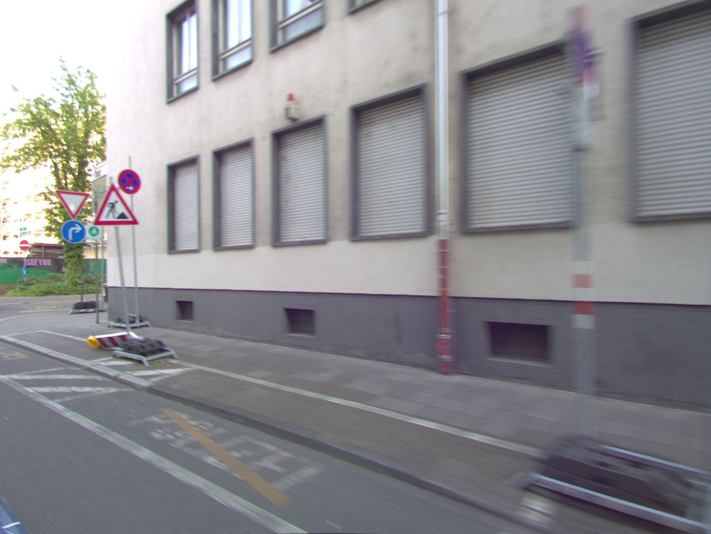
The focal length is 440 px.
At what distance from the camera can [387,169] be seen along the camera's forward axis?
21.8 feet

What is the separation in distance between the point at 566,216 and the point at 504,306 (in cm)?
121

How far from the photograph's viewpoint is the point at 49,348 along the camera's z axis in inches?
328

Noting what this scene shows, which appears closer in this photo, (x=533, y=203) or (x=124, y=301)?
(x=533, y=203)

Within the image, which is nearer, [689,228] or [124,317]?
[689,228]

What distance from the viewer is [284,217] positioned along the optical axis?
7984mm

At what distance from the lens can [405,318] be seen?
6274 mm

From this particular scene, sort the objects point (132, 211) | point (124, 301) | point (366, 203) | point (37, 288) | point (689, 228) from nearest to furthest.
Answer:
point (689, 228) → point (366, 203) → point (132, 211) → point (124, 301) → point (37, 288)

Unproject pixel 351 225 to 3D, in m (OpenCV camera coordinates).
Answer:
(-0.07, -0.62, 6.86)

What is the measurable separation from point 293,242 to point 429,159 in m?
2.67

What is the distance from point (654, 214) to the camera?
4430 mm

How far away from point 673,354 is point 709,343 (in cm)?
29

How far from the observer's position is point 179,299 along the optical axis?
982 centimetres

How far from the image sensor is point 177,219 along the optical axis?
1013 centimetres

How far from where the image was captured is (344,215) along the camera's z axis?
22.7 feet

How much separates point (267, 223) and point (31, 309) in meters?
14.5

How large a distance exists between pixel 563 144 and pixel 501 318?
2.06 meters

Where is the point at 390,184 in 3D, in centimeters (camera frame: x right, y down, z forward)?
(51, -118, 662)

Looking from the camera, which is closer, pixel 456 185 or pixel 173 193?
pixel 456 185

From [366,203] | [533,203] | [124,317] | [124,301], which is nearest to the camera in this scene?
[533,203]

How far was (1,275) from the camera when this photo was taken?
23130mm

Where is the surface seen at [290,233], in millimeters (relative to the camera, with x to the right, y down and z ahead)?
(-1157, -582, 7849)

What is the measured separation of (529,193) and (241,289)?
5401 mm
